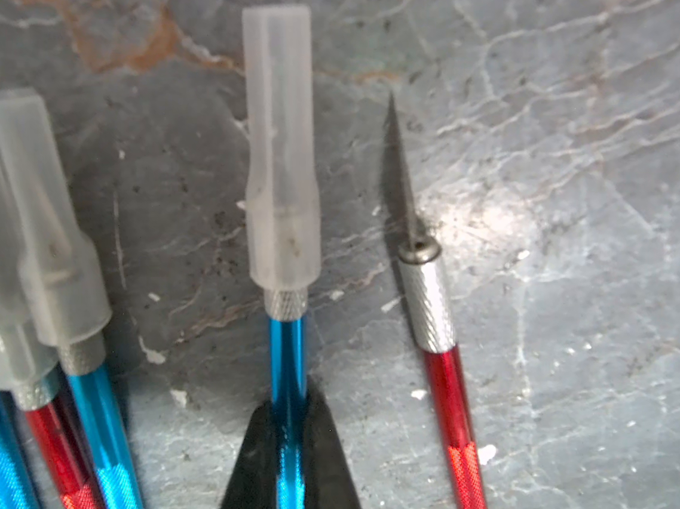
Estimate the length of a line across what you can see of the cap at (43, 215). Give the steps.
Actual span ~ 4.2 cm
Edges: (8, 90), (80, 341)
Apparent span = sqrt((80 - 8)**2 + (341 - 90)**2) = 261 px
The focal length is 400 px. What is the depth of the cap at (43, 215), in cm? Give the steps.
Distance = focal length * actual span / apparent span = 400 * 4.2 / 261 = 6.4 cm
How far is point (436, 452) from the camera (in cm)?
10.0
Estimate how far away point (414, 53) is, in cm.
6.3
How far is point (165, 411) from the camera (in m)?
0.094
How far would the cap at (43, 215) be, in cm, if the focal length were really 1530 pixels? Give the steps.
Distance = focal length * actual span / apparent span = 1530 * 4.2 / 261 = 24.6 cm
